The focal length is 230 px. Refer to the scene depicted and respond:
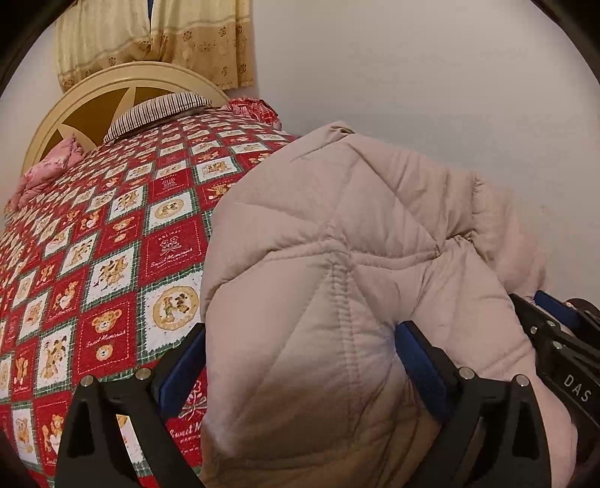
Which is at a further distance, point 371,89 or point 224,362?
point 371,89

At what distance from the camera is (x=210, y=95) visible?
1.164 metres

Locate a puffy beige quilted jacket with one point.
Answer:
(338, 240)

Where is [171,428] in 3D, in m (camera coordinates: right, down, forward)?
(-0.094, 0.124, 0.111)

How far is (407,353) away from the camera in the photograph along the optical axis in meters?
0.092

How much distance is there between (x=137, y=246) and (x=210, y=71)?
1527 mm

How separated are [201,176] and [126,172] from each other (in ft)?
0.991

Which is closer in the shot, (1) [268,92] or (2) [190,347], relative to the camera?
(2) [190,347]

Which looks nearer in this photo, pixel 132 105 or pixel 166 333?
pixel 166 333

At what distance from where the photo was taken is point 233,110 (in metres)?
1.162

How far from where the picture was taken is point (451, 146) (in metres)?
0.841

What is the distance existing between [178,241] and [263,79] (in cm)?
168.6

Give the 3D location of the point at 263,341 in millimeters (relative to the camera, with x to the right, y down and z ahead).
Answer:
(-15, 33, 86)

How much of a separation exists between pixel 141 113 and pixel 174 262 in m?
1.174

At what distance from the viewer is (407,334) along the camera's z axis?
9.6 centimetres

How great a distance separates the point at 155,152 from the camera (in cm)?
52.9

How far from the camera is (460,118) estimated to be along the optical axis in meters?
0.721

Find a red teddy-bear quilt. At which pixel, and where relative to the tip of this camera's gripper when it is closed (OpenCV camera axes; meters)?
[113,240], offset (-0.280, -0.060, 0.125)

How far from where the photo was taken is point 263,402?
78 millimetres
